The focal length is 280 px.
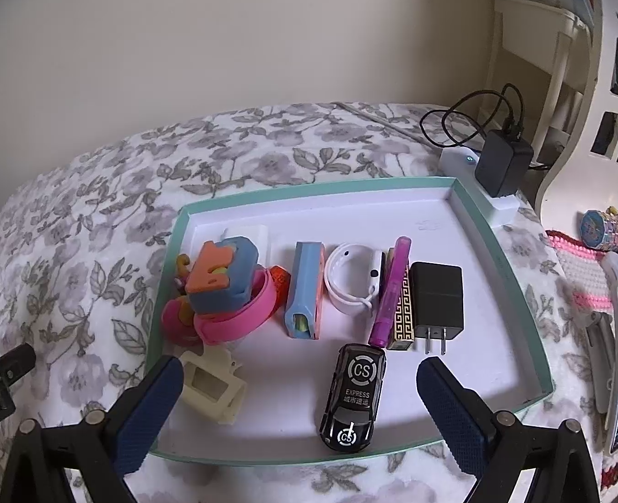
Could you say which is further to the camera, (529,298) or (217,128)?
(217,128)

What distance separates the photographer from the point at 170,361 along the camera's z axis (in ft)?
0.297

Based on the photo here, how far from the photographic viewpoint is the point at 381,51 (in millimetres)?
414

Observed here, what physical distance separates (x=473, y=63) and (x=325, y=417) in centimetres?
63.4

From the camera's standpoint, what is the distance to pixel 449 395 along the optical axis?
75 millimetres

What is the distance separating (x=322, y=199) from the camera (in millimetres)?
280

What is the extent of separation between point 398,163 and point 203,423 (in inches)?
13.54

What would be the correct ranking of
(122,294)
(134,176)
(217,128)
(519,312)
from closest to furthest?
(519,312) → (122,294) → (134,176) → (217,128)

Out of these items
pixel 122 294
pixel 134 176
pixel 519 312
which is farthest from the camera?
pixel 134 176

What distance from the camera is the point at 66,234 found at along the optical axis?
0.316 metres

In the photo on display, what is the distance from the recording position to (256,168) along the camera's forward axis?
343 millimetres

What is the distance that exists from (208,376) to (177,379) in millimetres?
84

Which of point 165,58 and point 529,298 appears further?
point 165,58

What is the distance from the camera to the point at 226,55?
16.36 inches

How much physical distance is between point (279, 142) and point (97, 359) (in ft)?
1.154

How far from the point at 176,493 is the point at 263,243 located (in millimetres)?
213

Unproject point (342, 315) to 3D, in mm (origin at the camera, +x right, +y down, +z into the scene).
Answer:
(26, 49, 212)

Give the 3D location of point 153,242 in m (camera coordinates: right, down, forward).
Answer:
(-0.174, -0.013, 0.283)

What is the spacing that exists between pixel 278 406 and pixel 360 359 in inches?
2.61

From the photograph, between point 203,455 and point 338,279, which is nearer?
point 203,455

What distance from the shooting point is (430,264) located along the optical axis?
19.9cm

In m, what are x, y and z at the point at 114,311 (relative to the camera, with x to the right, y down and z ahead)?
(-0.195, 0.056, 0.230)

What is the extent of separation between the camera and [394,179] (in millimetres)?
269
